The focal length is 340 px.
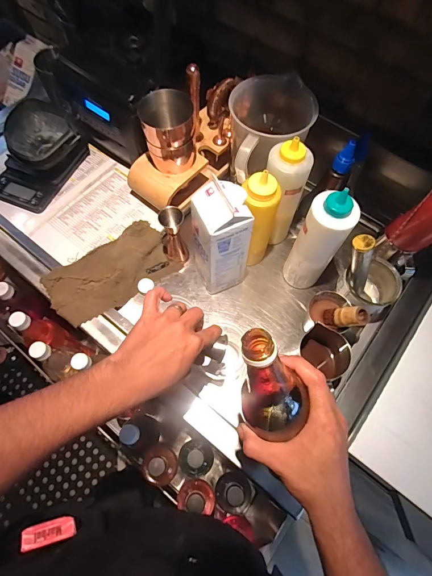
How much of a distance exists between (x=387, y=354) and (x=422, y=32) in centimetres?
50.8

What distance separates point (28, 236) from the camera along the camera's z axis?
2.162 ft

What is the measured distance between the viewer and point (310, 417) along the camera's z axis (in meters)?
0.339

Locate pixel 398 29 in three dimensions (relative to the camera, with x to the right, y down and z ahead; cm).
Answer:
(28.7, -40.8, 53.0)

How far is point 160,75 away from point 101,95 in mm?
136

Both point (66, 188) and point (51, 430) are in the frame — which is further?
point (66, 188)

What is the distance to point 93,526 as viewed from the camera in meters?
0.380

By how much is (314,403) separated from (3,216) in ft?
2.237

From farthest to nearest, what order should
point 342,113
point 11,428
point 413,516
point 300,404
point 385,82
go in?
point 342,113, point 385,82, point 413,516, point 300,404, point 11,428

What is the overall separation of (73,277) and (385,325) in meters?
0.560

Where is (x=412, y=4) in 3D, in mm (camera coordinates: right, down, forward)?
(291, -419, 497)

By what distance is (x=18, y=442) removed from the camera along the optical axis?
0.292m

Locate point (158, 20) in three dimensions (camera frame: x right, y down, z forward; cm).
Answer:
(-8.9, -41.2, 51.6)

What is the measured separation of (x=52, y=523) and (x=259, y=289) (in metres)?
0.470

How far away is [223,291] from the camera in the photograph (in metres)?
0.640

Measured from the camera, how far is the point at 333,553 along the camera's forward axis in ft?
0.978

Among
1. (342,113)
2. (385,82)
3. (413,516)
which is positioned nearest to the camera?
(413,516)

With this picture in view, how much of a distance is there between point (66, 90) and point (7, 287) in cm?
40.7

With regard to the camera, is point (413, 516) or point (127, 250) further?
point (127, 250)

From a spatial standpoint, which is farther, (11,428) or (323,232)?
(323,232)

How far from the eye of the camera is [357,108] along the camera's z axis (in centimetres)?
66.1

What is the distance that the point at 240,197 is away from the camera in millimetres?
471

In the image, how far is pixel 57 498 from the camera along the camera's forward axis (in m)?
0.422
